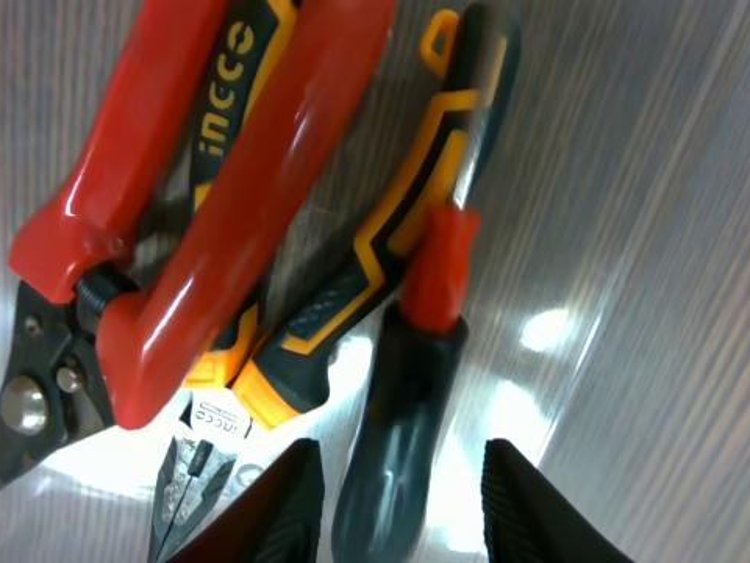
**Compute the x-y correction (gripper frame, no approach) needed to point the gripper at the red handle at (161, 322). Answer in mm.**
Left: 46 mm, then up: 23 mm

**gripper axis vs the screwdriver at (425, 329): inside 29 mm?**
Yes

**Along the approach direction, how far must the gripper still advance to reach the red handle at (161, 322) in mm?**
12 mm

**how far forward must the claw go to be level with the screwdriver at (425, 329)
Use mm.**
18 mm

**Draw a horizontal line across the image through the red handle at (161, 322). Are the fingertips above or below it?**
Below

